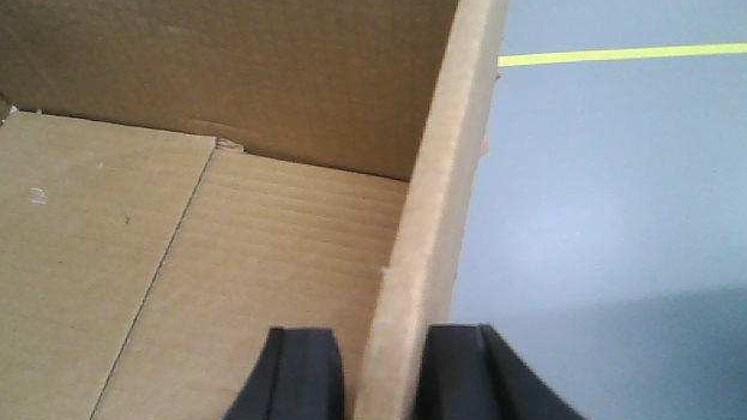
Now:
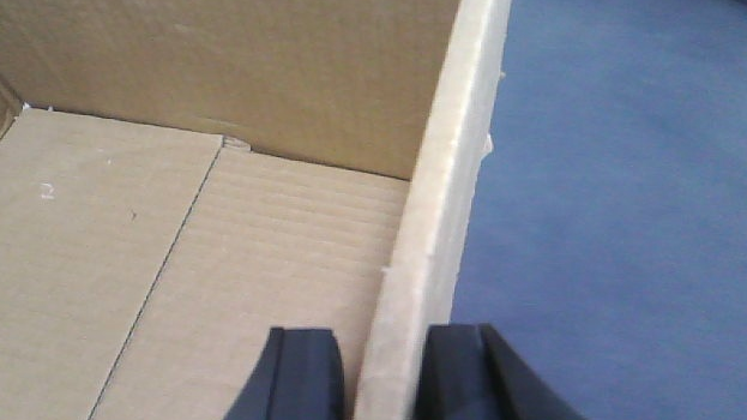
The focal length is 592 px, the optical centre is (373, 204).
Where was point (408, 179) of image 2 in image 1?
[406, 180]
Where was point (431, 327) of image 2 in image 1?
on the gripper
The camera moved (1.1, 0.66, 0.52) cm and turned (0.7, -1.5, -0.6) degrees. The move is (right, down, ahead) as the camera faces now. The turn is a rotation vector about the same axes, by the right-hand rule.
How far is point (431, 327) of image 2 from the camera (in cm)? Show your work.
In image 1: it moves with the camera, so can't triangulate
Depth by eye ≈ 10.5 cm
